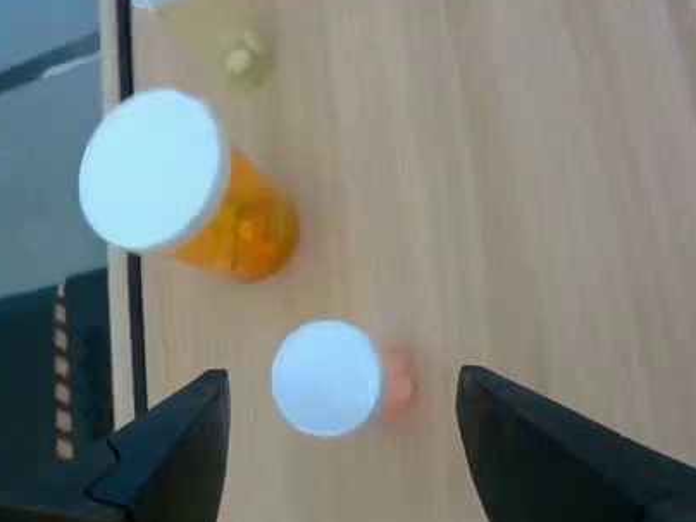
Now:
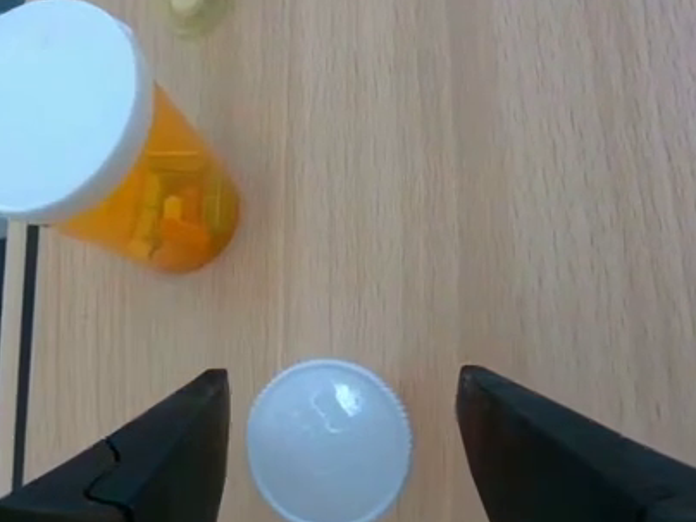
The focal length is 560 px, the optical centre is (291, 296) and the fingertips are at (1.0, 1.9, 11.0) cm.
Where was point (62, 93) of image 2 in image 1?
[168, 160]
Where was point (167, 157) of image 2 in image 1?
[240, 193]
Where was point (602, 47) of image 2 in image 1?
[586, 54]
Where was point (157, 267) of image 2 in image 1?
[237, 278]
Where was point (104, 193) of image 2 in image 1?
[200, 227]
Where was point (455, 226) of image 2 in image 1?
[476, 226]
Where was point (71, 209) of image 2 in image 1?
[179, 241]
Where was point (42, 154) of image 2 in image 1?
[157, 204]
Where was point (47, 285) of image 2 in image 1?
[152, 301]
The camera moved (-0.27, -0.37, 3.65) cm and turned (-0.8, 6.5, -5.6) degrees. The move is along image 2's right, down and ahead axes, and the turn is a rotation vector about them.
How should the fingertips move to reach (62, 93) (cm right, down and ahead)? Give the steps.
In image 1: (168, 160)
Lens distortion: small
With the camera's turn undone = (168, 160) rotated by (0.8, -6.5, 5.6) degrees = (114, 132)
Parallax in x = 114 - 62 = 52 px
Pixels from centre = 114 - 291 = -177 px
Depth = (focal length * move right - pixels from centre * move ahead) / parallax = (560 * (-0.27) - (-177) * 3.65) / 52 = (-151.2 - (-646.05)) / 52 = 494.85 / 52 = 9.5 cm
Right of the camera = (x - centre x) * depth / focal length = (62 - 291) * 9.5 / 560 = -3.9 cm
Down from the camera = (y - centre y) * depth / focal length = (93 - 296) * 9.5 / 560 = -3.4 cm
From the fingertips = (right, down, depth) - fingertips = (-3.9, -3.4, 9.5) - (1.0, 1.9, 11.0) = (-4.9, -5.3, -1.5) cm
If I closed now, would that point be between the fingertips? no
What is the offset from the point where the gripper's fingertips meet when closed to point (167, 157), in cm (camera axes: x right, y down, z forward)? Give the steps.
In image 1: (240, 193)
Lens distortion: small
With the camera's turn undone = (240, 193) rotated by (0.8, -6.5, 5.6) degrees = (186, 175)
Parallax in x = 186 - 167 = 19 px
Pixels from centre = 186 - 291 = -105 px
Depth = (focal length * move right - pixels from centre * move ahead) / parallax = (560 * (-0.27) - (-105) * 3.65) / 19 = (-151.2 - (-383.25)) / 19 = 232.05 / 19 = 12.2 cm
Right of the camera = (x - centre x) * depth / focal length = (167 - 291) * 12.2 / 560 = -2.7 cm
Down from the camera = (y - centre y) * depth / focal length = (157 - 296) * 12.2 / 560 = -3.0 cm
From the fingertips = (right, down, depth) - fingertips = (-2.7, -3.0, 12.2) - (1.0, 1.9, 11.0) = (-3.7, -4.9, 1.2) cm
If I closed now, would that point be between the fingertips? no
